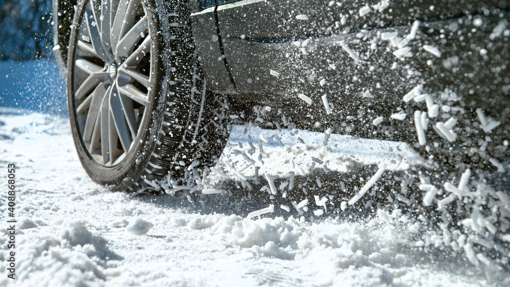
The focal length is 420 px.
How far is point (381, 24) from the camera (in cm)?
67.4
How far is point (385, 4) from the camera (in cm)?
66.2
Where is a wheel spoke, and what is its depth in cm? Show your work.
Pixel: (105, 129)
Opposite edges: (105, 164), (106, 95)
Apparent size = √((106 - 105)² + (164 - 95)²) = 69 px
True size ≈ 17.6 cm
Distance from the camera = focal length × true size / apparent size = 420 × 17.6 / 69 = 107.1 cm
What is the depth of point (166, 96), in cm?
92.6
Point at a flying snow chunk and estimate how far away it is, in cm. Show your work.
Pixel: (367, 185)
Opposite edges: (350, 204), (385, 164)
Apparent size = √((385 - 350)² + (204 - 164)²) = 53 px
True size ≈ 10.3 cm
Distance from the camera = focal length × true size / apparent size = 420 × 10.3 / 53 = 81.6 cm
